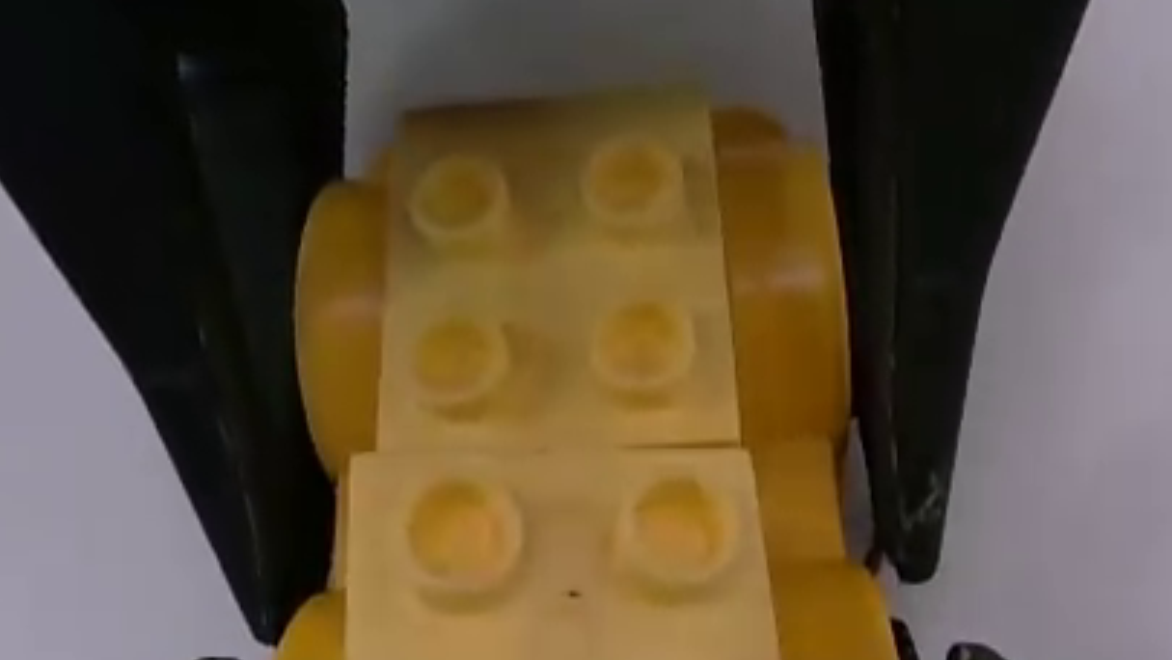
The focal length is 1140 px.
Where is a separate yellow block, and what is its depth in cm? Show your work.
Location: (557, 259)
Opposite edges: (385, 274), (724, 268)
Span in the image = √((724 - 385)² + (274 - 268)²) = 339 px
Real span ≈ 3.2 cm
Depth = focal length × real span / span in the image = 1140 × 3.2 / 339 = 10.8 cm
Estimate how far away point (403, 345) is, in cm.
10.4
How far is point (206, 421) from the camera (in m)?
0.11
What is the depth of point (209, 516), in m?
0.11
